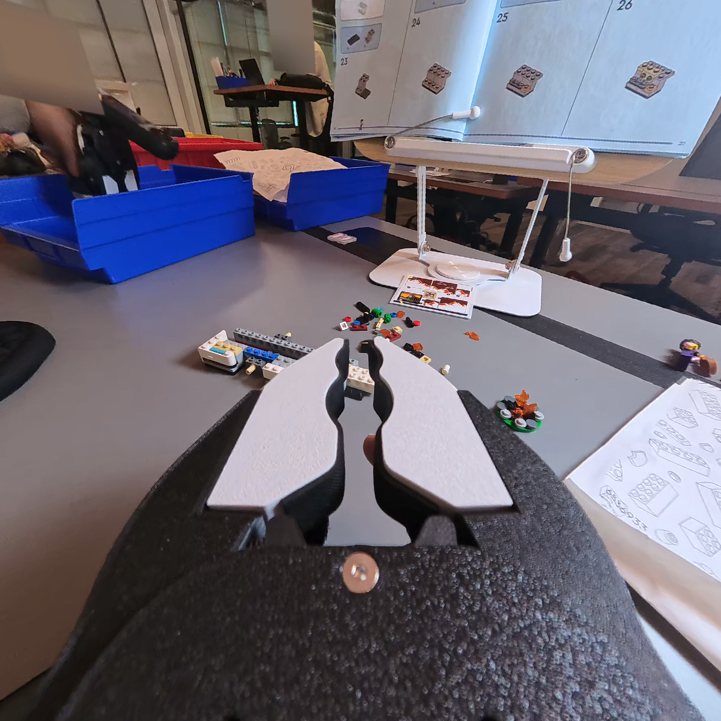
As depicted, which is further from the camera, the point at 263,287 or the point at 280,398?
the point at 263,287

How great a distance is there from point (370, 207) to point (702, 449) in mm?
700

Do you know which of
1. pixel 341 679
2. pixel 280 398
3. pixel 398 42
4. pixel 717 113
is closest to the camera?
pixel 341 679

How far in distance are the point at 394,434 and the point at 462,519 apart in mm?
25

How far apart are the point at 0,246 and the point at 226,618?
757 millimetres

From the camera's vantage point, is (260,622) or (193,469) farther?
(193,469)

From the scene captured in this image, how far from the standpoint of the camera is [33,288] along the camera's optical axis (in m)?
0.380

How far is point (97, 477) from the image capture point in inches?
7.33

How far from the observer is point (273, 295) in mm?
385

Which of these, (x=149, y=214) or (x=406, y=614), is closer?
(x=406, y=614)

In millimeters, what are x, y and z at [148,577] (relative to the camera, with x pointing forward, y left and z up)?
(52, 37, -38)

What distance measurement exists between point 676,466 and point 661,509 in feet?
0.132

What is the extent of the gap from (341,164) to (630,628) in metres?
0.877

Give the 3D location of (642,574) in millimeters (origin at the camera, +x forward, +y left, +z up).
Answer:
(144, -134, -102)

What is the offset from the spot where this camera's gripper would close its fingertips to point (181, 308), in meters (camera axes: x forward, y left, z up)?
(0.208, 0.208, 0.052)

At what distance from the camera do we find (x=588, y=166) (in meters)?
0.272

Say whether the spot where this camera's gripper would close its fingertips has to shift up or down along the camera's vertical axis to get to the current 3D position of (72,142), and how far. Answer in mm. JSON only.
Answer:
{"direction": "up", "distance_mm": 276}

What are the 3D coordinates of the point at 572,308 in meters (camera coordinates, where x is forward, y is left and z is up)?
(0.380, -0.266, 0.066)

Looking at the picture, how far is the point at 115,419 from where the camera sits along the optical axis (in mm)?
222

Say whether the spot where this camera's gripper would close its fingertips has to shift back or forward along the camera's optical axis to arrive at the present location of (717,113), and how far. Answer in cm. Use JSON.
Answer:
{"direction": "forward", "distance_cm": 366.6}

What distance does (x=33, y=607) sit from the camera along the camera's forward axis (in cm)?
13.6

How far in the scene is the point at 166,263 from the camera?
1.467 ft

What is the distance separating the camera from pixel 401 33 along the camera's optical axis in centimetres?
31.4

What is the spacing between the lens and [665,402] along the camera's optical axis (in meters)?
0.238

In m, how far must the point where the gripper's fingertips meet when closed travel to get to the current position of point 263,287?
0.301

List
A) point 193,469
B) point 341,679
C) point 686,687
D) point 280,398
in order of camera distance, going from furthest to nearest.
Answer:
1. point 686,687
2. point 280,398
3. point 193,469
4. point 341,679

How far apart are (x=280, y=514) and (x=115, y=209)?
0.457 meters
